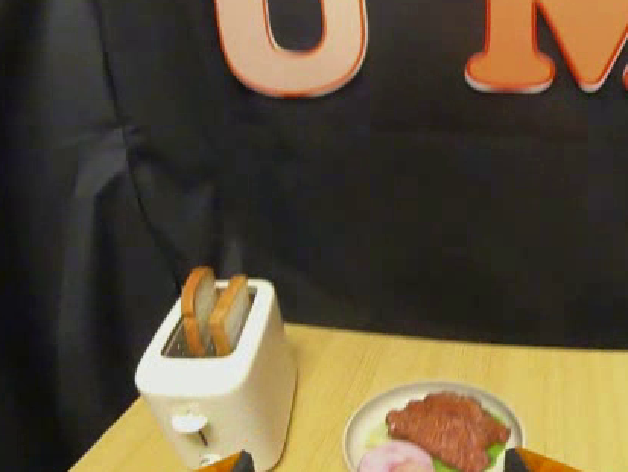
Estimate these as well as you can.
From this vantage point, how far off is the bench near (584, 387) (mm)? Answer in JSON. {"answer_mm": 543}
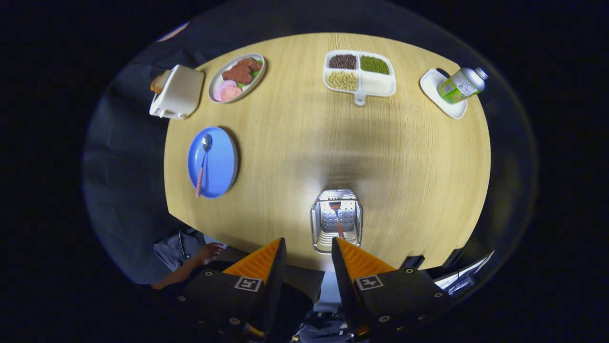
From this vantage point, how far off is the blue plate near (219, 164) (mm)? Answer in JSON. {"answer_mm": 364}
